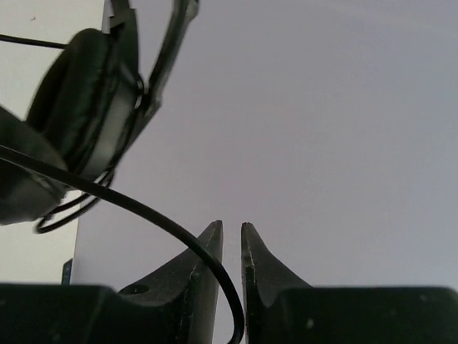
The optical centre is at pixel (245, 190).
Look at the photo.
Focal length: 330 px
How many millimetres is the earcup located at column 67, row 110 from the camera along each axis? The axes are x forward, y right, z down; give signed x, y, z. [166, -91, -41]
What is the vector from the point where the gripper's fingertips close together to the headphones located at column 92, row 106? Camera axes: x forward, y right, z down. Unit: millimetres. [20, -74, -60]
